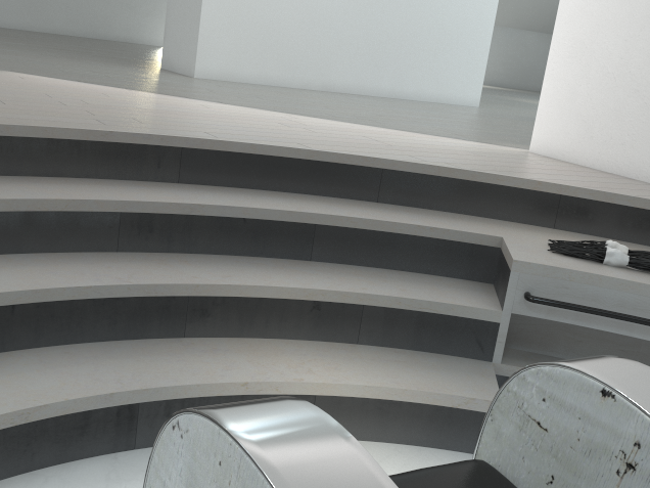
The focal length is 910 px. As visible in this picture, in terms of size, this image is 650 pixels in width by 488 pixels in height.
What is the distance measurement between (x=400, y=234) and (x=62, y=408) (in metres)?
1.44

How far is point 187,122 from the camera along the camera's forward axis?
3763 mm

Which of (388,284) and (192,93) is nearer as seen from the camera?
(388,284)

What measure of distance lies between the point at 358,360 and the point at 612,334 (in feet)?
2.94

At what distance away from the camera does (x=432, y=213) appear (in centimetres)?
348

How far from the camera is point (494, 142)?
4809mm

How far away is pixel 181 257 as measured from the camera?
9.81 feet

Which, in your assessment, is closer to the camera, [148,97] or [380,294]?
[380,294]

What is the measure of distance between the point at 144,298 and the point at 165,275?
5.1 inches

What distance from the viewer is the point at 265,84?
270 inches

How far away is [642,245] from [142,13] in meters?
9.13

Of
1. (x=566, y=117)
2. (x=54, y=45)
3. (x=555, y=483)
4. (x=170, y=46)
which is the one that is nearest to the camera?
(x=555, y=483)

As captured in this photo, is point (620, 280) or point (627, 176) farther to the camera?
point (627, 176)

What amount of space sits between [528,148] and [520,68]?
10396 millimetres

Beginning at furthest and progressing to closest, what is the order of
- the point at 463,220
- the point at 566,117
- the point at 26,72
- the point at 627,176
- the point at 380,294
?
the point at 26,72
the point at 566,117
the point at 627,176
the point at 463,220
the point at 380,294

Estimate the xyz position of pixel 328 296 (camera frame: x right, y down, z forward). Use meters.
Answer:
(0.01, 0.17, 2.87)

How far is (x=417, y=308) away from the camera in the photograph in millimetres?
2921

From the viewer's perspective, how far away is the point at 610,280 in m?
2.84

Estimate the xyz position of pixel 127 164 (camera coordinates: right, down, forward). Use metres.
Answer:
(-0.71, -0.29, 3.23)

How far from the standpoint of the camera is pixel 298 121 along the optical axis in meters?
4.47

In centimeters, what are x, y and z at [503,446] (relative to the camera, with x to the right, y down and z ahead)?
(31, 36, 160)

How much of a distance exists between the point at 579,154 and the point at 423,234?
1.42 meters

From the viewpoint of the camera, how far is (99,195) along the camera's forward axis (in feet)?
9.57
